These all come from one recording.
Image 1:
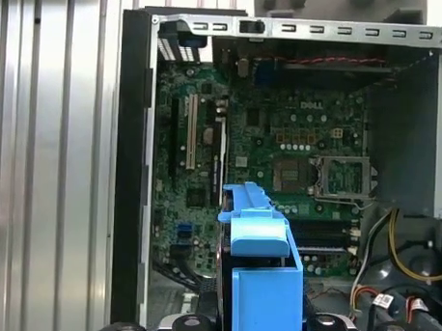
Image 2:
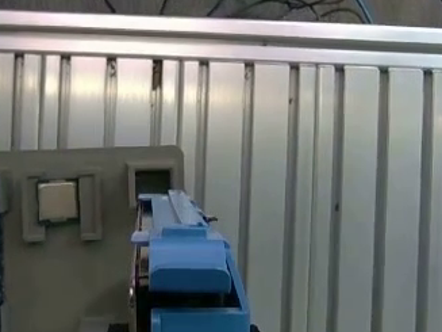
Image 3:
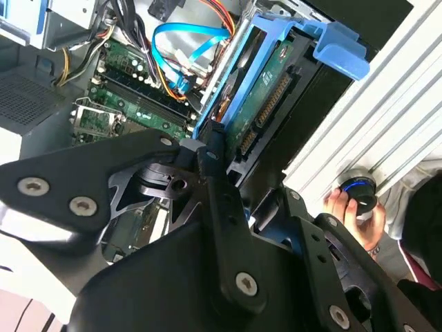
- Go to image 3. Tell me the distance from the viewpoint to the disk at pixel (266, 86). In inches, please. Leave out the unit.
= 4.8
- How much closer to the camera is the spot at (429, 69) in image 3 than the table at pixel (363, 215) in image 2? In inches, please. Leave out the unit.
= 4.2
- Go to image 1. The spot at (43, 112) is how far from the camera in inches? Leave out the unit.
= 18.3
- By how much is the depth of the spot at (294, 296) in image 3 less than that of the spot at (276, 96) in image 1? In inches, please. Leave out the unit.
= 14.7
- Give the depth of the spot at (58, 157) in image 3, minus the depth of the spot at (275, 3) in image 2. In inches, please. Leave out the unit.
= -49.9
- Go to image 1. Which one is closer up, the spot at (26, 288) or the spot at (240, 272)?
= spot at (240, 272)
